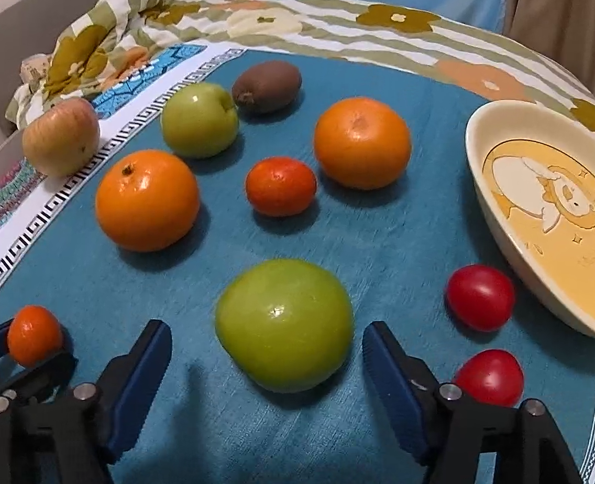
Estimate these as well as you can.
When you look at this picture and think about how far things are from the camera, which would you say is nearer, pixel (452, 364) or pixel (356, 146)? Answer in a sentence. Measured from the camera, the closer of pixel (452, 364) and pixel (356, 146) is pixel (452, 364).
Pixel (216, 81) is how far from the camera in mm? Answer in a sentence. In camera coordinates, pixel (216, 81) has a depth of 293 millimetres.
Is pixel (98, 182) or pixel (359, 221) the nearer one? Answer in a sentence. Weighing pixel (98, 182) against pixel (359, 221) for camera distance, the nearer is pixel (359, 221).
